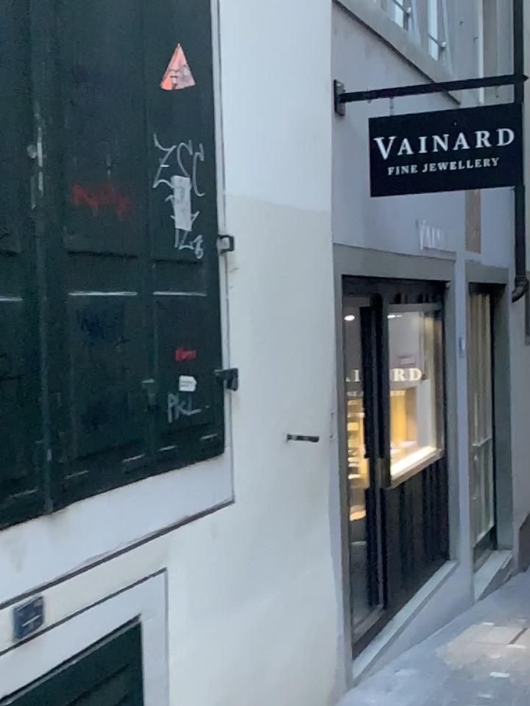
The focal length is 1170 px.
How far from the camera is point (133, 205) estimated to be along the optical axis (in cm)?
310

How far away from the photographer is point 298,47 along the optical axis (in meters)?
4.32

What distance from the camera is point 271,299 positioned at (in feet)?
13.3

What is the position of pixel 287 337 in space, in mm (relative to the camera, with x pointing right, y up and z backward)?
(80, 53, -4196)

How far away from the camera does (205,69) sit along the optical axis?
142 inches

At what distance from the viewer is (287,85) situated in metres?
4.23

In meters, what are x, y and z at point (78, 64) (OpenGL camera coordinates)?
(-0.44, 0.69, -2.81)

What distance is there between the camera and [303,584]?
440 cm

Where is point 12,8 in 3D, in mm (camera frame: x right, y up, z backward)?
(-540, 737, -2533)

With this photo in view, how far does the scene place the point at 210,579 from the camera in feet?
11.8

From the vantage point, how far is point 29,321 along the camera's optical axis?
261cm

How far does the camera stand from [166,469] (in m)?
3.31
